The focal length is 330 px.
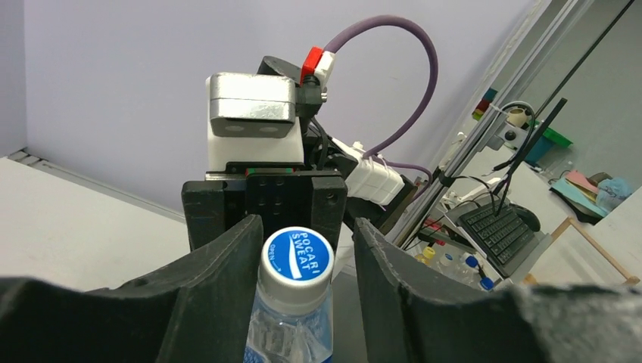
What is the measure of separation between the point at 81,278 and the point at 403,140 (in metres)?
0.80

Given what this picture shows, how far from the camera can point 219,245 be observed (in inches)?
4.13

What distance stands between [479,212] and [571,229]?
2.05 metres

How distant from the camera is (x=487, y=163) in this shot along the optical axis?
0.75 m

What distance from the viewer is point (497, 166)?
669mm

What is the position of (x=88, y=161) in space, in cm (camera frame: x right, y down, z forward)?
(-62.7, -6.6, 88.4)

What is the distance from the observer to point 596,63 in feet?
9.58

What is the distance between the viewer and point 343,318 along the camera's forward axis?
84.8cm

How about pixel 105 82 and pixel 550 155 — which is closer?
pixel 105 82

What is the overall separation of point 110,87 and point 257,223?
845 millimetres

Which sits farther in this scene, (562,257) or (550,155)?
(550,155)

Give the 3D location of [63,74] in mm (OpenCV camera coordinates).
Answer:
(-608, -265, 771)

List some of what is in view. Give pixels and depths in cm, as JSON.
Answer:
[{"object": "whitish-blue cap", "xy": [297, 255], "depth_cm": 12.8}]

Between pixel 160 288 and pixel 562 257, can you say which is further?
pixel 562 257

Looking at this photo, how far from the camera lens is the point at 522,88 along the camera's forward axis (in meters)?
0.70

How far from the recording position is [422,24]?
71.2cm

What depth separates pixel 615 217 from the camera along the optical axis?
2.05 metres

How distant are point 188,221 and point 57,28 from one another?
32.67 inches
